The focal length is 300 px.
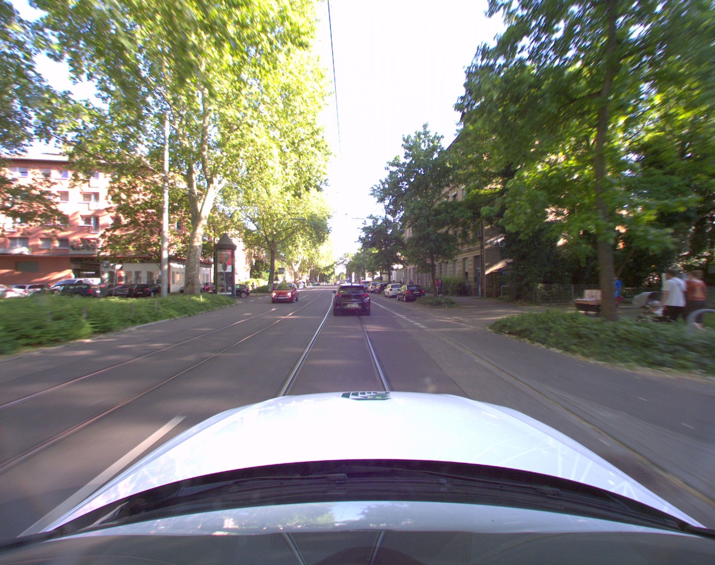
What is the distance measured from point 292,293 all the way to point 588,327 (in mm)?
18798

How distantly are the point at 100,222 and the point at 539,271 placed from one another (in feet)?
155

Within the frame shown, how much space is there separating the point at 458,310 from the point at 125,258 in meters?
40.7

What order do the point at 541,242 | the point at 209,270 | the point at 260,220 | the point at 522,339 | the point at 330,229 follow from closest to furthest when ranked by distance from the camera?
the point at 522,339
the point at 541,242
the point at 260,220
the point at 330,229
the point at 209,270

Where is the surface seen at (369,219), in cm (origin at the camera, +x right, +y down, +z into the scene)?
(143, -715, 3382)

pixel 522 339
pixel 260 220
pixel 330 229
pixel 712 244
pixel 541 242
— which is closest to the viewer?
pixel 522 339

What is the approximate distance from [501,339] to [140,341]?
31.9 ft

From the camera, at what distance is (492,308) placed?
16.3m

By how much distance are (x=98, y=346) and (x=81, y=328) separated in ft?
6.50

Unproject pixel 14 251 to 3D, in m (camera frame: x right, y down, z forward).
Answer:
(-39.71, -3.61, 34.95)

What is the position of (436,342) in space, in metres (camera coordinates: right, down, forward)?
(1.96, 1.47, 7.27)

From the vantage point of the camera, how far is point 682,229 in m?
17.2

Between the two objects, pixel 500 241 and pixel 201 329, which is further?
pixel 500 241

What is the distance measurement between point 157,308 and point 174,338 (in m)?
5.93

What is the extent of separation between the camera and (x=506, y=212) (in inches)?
336

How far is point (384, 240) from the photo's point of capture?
3614 cm

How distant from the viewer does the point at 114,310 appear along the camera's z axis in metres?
10.4

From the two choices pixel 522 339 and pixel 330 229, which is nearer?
pixel 522 339

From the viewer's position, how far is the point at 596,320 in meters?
7.40

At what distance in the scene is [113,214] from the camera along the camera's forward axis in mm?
37036

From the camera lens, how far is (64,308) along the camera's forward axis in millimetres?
9052

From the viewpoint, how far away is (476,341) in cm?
749

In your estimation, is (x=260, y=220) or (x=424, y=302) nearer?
(x=424, y=302)
